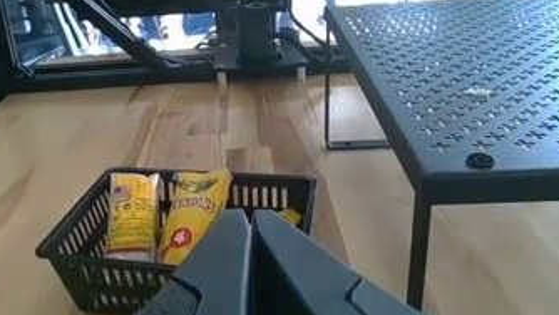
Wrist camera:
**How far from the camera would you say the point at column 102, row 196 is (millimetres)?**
Roughly 375 mm.

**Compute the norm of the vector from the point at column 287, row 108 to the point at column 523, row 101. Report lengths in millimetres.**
Roughly 391 mm.

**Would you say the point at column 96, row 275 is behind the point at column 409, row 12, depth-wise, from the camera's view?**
Nope.

